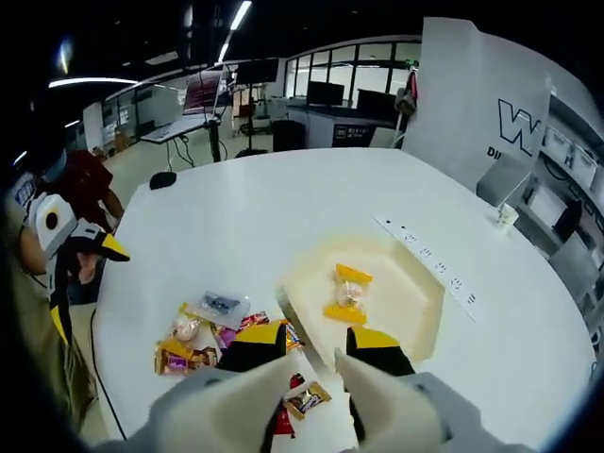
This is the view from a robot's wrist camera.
Tell me the distance from the viewpoint to the point at (431, 243).
35.1 cm
What's the depth of the point at (176, 243) in this frame?
29.0 cm
What's the depth of the point at (213, 95) in this frame?
54.4 cm
Is the point at (302, 75) located more distant from the camera compared to the point at (411, 327)? Reply YES or NO.
YES
Given the point at (361, 238) and the point at (172, 144), return the one farther from the camera.
the point at (172, 144)
